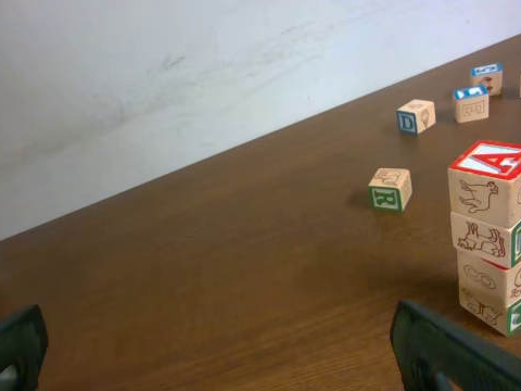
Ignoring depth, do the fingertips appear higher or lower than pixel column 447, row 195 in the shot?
Lower

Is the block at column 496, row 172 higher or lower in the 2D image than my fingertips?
Higher

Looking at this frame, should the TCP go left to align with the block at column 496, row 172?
No

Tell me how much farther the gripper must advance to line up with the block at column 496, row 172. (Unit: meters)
0.088 m

